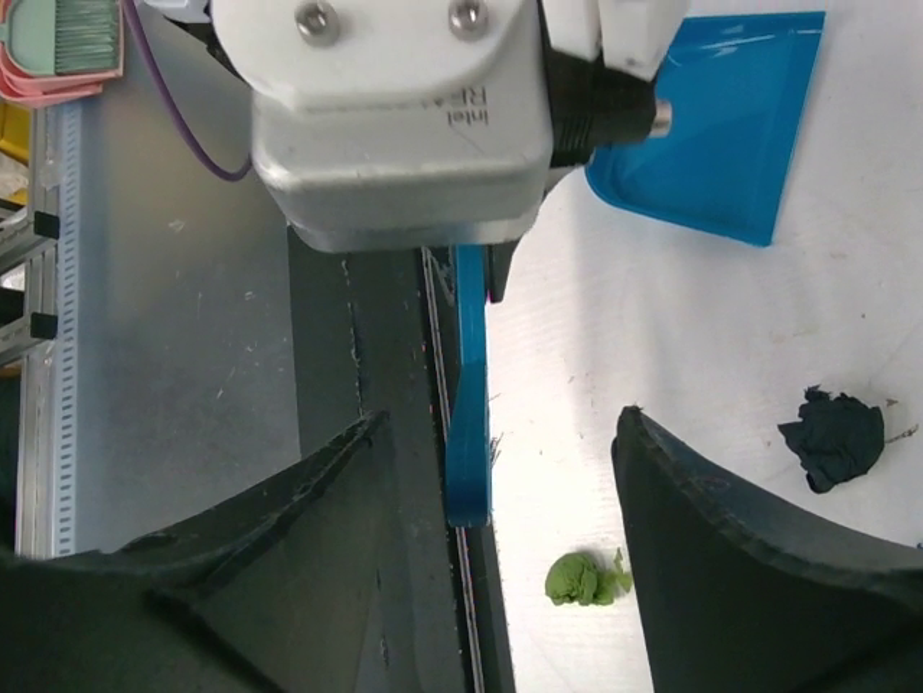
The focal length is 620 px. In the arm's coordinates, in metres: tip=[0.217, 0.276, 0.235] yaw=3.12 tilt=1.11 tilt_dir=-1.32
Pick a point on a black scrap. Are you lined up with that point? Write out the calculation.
Black scrap: at (837, 436)
Where the gripper would land if it went straight down: (695, 438)
Error right in the picture ≈ 0.071 m
Error up in the picture ≈ 0.000 m
Picture right, in the arm's axes = (cos(yaw), sin(yaw)) = (cos(3.12), sin(3.12)) = (-1.000, 0.022)
Picture up, in the arm's axes = (-sin(yaw), cos(yaw)) = (-0.022, -1.000)
Move = error right × picture right + error up × picture up = 0.071 × (-1.000, 0.022) + 0.000 × (-0.022, -1.000) = (-0.071, 0.002) m
New position = tip + move = (0.217, 0.276) + (-0.071, 0.002) = (0.146, 0.278) m
Distance to move = √((-0.071)² + 0.002²) = 0.071 m
Lined up (within 0.02 m)? 0.071 ≥ 0.02, so no
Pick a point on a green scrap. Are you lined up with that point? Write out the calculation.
Green scrap: at (581, 585)
Where the gripper would land if it went straight down: (695, 438)
Error right in the picture ≈ -0.060 m
Error up in the picture ≈ -0.079 m
Picture right, in the arm's axes = (cos(yaw), sin(yaw)) = (cos(3.12), sin(3.12)) = (-1.000, 0.022)
Picture up, in the arm's axes = (-sin(yaw), cos(yaw)) = (-0.022, -1.000)
Move = error right × picture right + error up × picture up = -0.060 × (-1.000, 0.022) + (-0.079) × (-0.022, -1.000) = (0.062, 0.078) m
New position = tip + move = (0.217, 0.276) + (0.062, 0.078) = (0.279, 0.354) m
Distance to move = √(0.062² + 0.078²) = 0.100 m
Lined up (within 0.02 m)? 0.100 ≥ 0.02, so no
